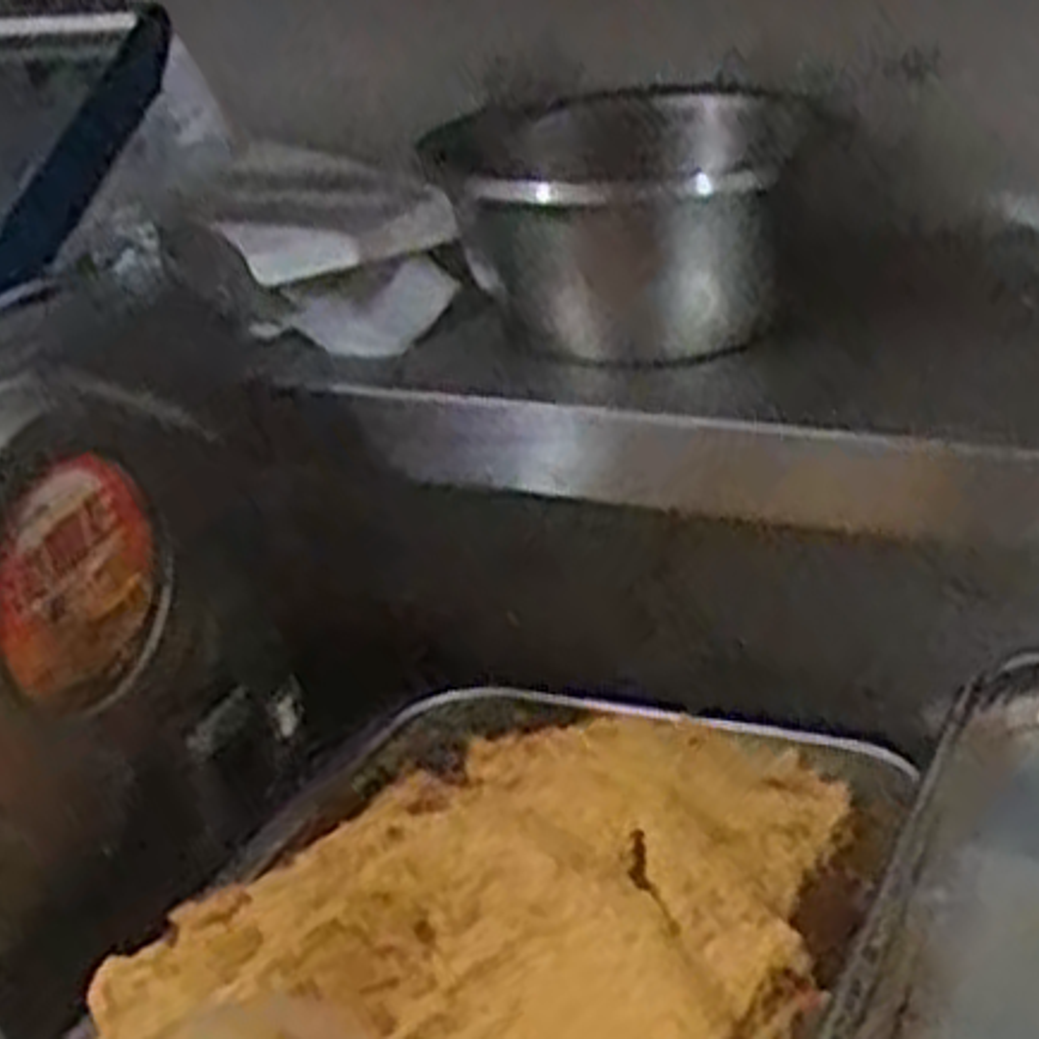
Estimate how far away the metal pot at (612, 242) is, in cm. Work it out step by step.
Edges: (416, 145), (801, 145)
Physical span ≈ 18.2 cm
Span in the image = 801 - 416 = 385 px
Focal length ≈ 1710 px
Distance from the camera = focal length · physical span / span in the image = 1710 · 18.2 / 385 = 80.8 cm
